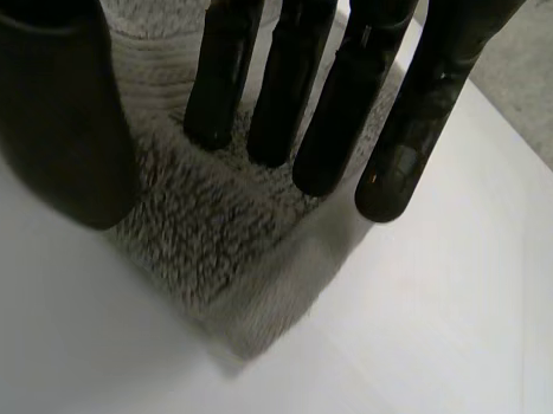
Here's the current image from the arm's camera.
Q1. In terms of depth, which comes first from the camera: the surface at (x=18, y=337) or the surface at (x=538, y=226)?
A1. The surface at (x=18, y=337)

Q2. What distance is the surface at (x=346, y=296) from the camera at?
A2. About 171 mm

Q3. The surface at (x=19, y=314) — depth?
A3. About 98 mm

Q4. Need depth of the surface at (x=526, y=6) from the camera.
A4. About 556 mm

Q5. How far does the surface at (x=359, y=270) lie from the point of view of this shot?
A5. About 185 mm

